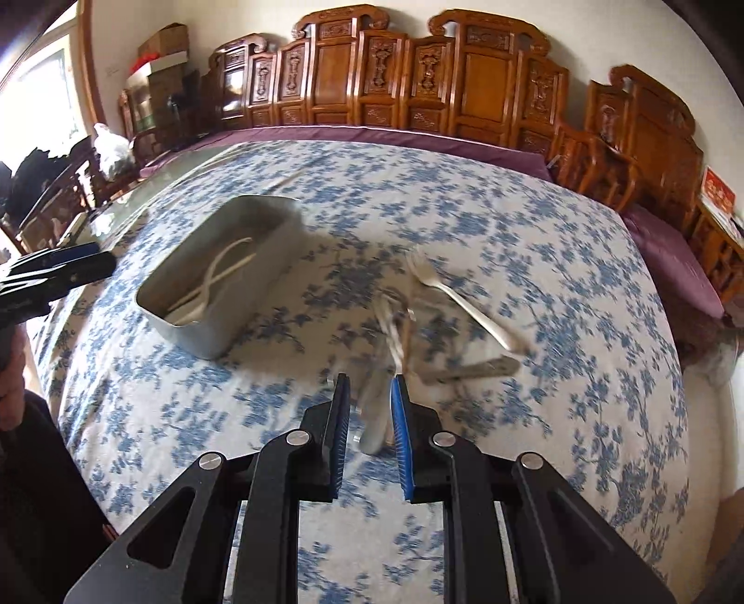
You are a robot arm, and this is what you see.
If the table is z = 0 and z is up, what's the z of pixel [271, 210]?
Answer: 3.4 cm
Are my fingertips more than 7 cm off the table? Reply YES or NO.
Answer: YES
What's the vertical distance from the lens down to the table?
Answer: 21.4 cm
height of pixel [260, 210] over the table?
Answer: 3.3 cm
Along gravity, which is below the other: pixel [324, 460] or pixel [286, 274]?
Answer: pixel [286, 274]
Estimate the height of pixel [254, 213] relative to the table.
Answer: 2.8 cm
